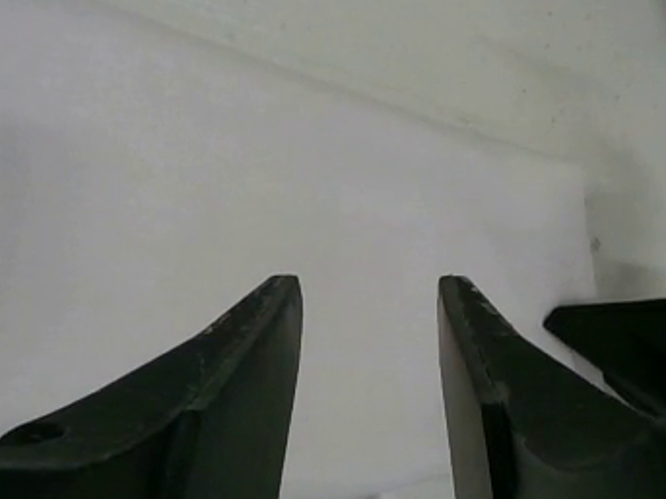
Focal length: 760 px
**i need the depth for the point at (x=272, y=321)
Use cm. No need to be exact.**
13 centimetres

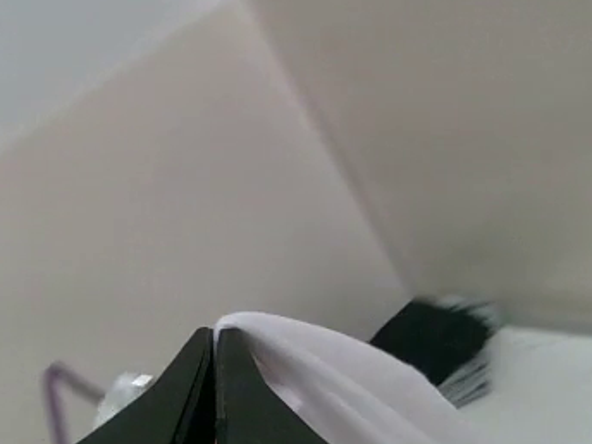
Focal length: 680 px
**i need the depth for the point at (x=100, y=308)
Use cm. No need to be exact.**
82 centimetres

